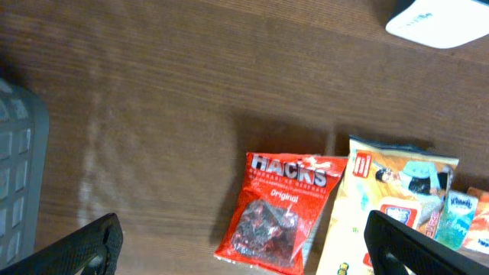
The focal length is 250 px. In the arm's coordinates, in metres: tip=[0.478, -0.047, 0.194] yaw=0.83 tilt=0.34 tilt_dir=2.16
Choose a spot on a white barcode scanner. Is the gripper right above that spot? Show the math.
White barcode scanner: at (442, 24)
Spot straight below the gripper: (230, 145)
Gap right in the image: about 0.213 m
Gap up in the image: about 0.132 m
Image right, in the arm's axes = (cos(yaw), sin(yaw)) = (cos(0.83), sin(0.83)) = (0.675, 0.738)
Image up, in the arm's axes = (-sin(yaw), cos(yaw)) = (-0.738, 0.675)
Move = gap right * image right + gap up * image up = 0.213 * (0.675, 0.738) + 0.132 * (-0.738, 0.675) = (0.046, 0.246) m
New position = tip + move = (0.478, -0.047) + (0.046, 0.246) = (0.524, 0.199) m
Distance to move = sqrt(0.046^2 + 0.246^2) = 0.250 m
Lined up (within 0.02 m)? 0.250 >= 0.02, so no
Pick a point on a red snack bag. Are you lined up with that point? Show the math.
Red snack bag: at (291, 180)
Spot straight below the gripper: (230, 145)
Gap right in the image: about 0.069 m
Gap up in the image: about -0.035 m
Image right, in the arm's axes = (cos(yaw), sin(yaw)) = (cos(0.83), sin(0.83)) = (0.675, 0.738)
Image up, in the arm's axes = (-sin(yaw), cos(yaw)) = (-0.738, 0.675)
Move = gap right * image right + gap up * image up = 0.069 * (0.675, 0.738) + (-0.035) * (-0.738, 0.675) = (0.072, 0.027) m
New position = tip + move = (0.478, -0.047) + (0.072, 0.027) = (0.550, -0.020) m
Distance to move = sqrt(0.072^2 + 0.027^2) = 0.077 m
Lined up (within 0.02 m)? 0.077 >= 0.02, so no
